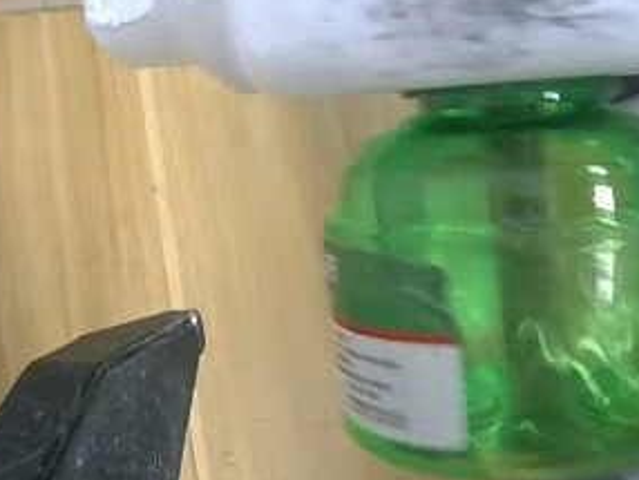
- Check the photo: how much farther is point (260, 427) than point (128, 382)? A rough figure will do.
- approx. 185 millimetres
- Check the photo: how much farther is point (146, 97) than point (499, 59)? A rough figure will do.
- approx. 227 millimetres
- i need the depth for point (18, 327)
A rough figure will do.
- approx. 267 millimetres
